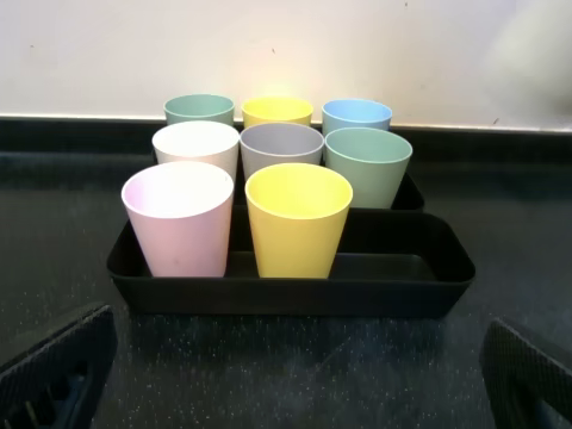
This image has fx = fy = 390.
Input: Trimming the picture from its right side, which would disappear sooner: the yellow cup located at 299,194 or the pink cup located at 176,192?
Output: The yellow cup.
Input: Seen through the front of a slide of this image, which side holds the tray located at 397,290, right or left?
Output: Right.
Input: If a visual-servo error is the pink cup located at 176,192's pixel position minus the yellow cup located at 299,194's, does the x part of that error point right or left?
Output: Left.
